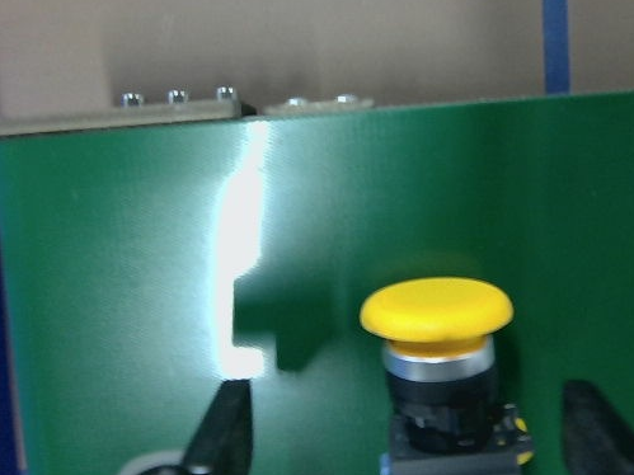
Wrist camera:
Question: Please report the distance between the fingertips and the yellow-capped button.
Answer: 26 mm

